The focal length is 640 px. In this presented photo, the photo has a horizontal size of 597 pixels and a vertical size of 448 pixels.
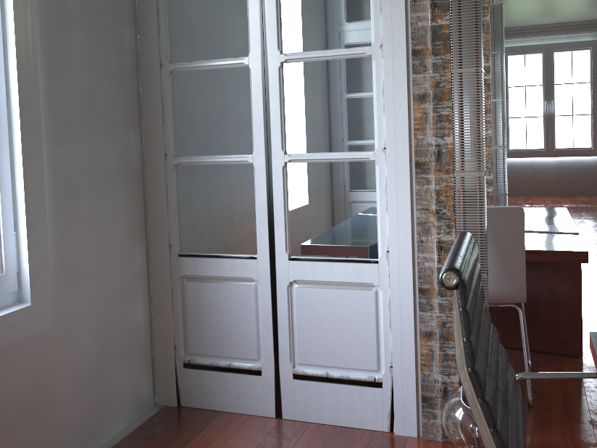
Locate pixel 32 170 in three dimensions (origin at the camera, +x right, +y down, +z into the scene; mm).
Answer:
(-972, -195, 2327)

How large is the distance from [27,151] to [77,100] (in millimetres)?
359

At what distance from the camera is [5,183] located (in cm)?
230

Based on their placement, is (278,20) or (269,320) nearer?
(278,20)

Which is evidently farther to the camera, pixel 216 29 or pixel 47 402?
pixel 216 29

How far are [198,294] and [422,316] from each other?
104 centimetres

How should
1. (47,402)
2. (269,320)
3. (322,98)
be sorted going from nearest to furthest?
1. (47,402)
2. (322,98)
3. (269,320)

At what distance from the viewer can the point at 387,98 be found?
101 inches

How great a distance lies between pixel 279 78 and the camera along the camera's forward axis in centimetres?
272

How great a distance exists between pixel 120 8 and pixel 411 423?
2193 mm

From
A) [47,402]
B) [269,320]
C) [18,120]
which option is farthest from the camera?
[269,320]

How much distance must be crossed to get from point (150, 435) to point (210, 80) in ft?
5.14

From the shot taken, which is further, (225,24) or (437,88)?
(225,24)

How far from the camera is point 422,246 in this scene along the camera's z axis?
2604mm

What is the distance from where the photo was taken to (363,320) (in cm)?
277

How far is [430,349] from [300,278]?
2.02 feet

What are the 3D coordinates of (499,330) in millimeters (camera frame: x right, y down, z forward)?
(1154, 605, 3767)

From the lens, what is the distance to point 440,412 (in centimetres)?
268

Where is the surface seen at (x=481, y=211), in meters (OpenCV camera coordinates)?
(0.70, -0.05, 2.48)

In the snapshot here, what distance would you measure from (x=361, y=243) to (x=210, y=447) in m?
1.04

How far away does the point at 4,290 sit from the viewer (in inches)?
91.4

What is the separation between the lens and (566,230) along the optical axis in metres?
3.71

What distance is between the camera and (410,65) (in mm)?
2535
